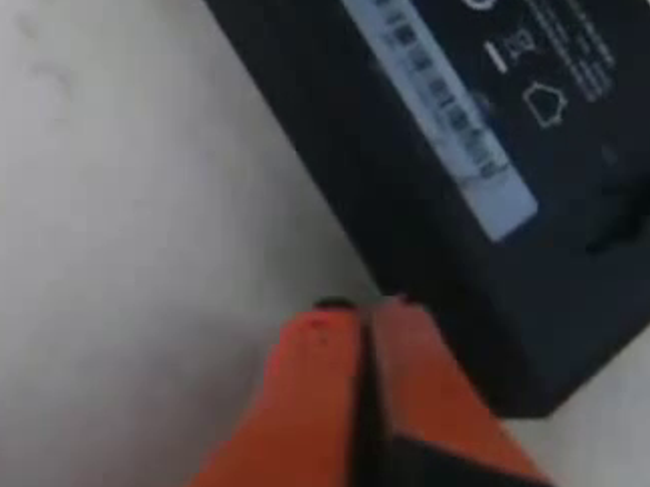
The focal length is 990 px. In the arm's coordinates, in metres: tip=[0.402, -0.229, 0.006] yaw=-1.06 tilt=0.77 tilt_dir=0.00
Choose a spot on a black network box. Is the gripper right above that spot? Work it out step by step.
Black network box: at (471, 71)
Where the gripper would land: (306, 374)
Offset right in the image ~ 0.011 m
Offset up in the image ~ 0.038 m
Image right, in the arm's axes = (cos(yaw), sin(yaw)) = (cos(-1.06), sin(-1.06)) = (0.489, -0.872)
Image up, in the arm's axes = (-sin(yaw), cos(yaw)) = (0.872, 0.489)
Move = offset right * image right + offset up * image up = 0.011 * (0.489, -0.872) + 0.038 * (0.872, 0.489) = (0.039, 0.009) m
New position = tip + move = (0.402, -0.229) + (0.039, 0.009) = (0.441, -0.220) m
Length of the move = sqrt(0.039**2 + 0.009**2) = 0.040 m
Lined up (within 0.02 m)? 0.040 >= 0.02, so no
